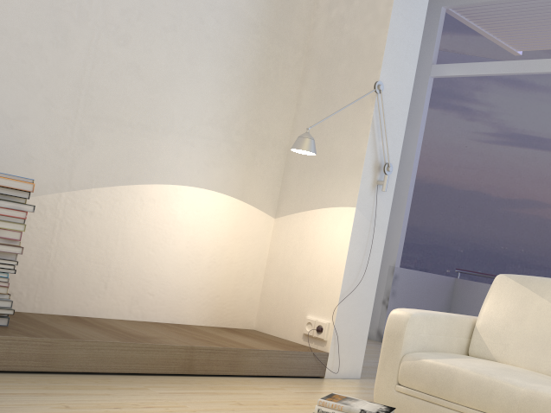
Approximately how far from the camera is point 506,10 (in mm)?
7665

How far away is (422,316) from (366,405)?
71cm

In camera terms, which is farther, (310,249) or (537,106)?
(537,106)

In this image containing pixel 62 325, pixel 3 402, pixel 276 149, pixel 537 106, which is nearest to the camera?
pixel 3 402

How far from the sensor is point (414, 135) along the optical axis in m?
7.80

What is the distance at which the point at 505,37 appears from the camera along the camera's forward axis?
848 centimetres

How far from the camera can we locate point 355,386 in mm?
4670

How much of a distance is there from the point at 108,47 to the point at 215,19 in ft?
2.61

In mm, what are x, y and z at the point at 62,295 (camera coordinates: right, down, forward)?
(-1179, 497, 4270)

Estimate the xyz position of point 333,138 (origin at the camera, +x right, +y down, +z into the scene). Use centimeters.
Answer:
(38, -45, 505)

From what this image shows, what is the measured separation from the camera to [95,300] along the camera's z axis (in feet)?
14.5

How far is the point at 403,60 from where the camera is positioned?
5.00m

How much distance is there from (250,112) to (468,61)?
690 centimetres

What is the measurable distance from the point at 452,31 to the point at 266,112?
23.9 feet

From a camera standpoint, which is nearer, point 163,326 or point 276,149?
point 163,326

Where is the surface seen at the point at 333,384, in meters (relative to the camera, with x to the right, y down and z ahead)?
(0.35, 1.07, 4.59)

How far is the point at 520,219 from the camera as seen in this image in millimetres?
10895

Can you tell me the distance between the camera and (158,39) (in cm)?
455

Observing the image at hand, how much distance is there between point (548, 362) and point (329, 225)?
1.70m

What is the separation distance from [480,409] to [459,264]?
7795mm

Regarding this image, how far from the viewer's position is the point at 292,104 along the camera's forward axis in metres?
5.34

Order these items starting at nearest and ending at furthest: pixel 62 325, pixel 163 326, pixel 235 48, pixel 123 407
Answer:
pixel 123 407, pixel 62 325, pixel 163 326, pixel 235 48

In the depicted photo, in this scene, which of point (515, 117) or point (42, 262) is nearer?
point (42, 262)
